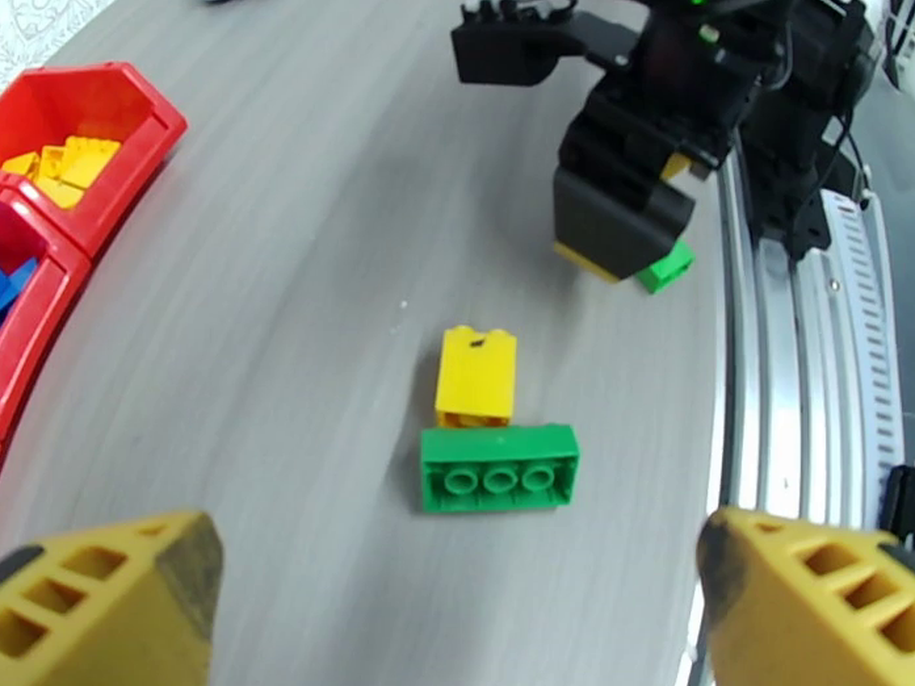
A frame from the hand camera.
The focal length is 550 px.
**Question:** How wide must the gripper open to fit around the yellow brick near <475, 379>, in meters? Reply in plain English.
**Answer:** A gripper closing on the yellow brick near <475, 379> needs an opening of about 0.032 meters.

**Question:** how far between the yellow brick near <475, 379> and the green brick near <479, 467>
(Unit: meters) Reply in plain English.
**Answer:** The 3D distance between the yellow brick near <475, 379> and the green brick near <479, 467> comes to 0.037 meters.

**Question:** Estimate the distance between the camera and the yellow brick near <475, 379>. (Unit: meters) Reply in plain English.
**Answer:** In camera coordinates, the yellow brick near <475, 379> has a depth of 0.230 meters.

